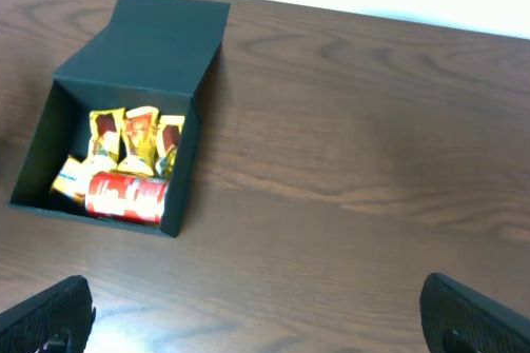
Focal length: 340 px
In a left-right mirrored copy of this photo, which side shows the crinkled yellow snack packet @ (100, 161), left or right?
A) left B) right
B) right
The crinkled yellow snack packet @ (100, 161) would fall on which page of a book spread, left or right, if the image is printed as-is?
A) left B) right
A) left
